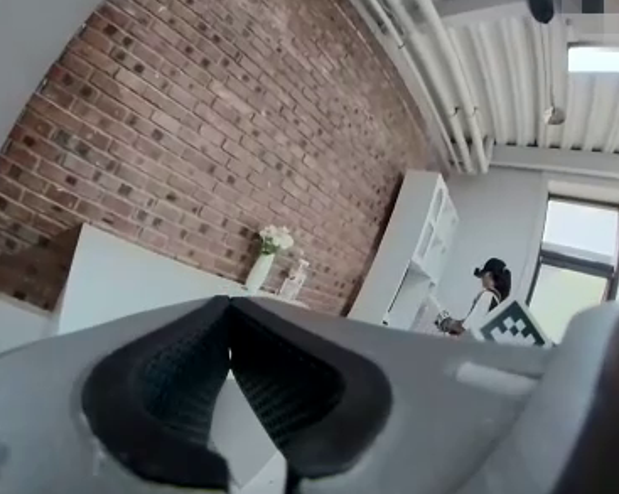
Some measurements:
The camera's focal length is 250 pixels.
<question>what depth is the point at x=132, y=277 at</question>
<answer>Roughly 58.2 cm.</answer>
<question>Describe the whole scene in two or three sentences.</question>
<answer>A tilted wide-angle view shows a bright room with a red brick wall, a white ceiling with pipes, and a tall window on the right. White flowers in a pale vase stand against the bricks near a white shelving unit, and a person in a dark cap is in the background beside a black-and-white patterned marker. Black gripper fingers with a textured inner surface fill the lower foreground.</answer>
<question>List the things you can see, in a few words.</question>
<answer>Gripper fingers, brick wall, flowers in vase, white shelves, person in cap, patterned marker, window, ceiling pipes</answer>
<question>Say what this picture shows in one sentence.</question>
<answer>A gripper's black fingers are seen up close in a bright room with a brick wall, white furniture, a vase of flowers and a person in the background.</answer>
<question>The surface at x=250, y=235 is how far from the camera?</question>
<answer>Roughly 118.3 cm.</answer>
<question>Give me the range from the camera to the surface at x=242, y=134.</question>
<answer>Roughly 97.0 cm.</answer>
